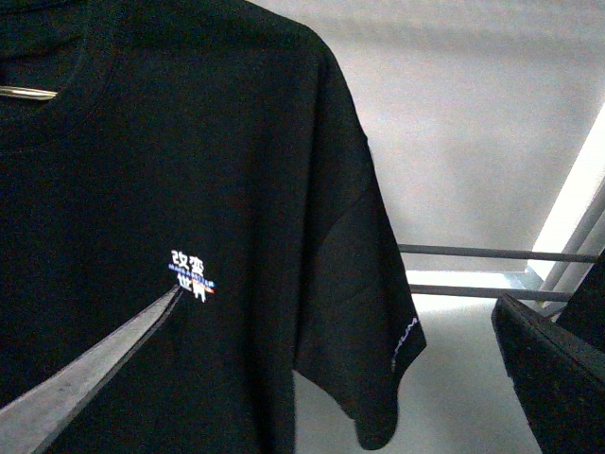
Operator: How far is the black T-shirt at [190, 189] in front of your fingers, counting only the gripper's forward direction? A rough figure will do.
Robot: around 165 mm
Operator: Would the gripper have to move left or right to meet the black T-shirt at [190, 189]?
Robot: left
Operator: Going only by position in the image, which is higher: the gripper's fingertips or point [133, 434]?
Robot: the gripper's fingertips
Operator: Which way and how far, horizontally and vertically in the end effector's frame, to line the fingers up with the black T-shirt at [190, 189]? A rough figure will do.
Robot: 88 mm to the left; 39 mm down
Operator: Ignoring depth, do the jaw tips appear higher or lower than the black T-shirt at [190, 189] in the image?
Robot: lower
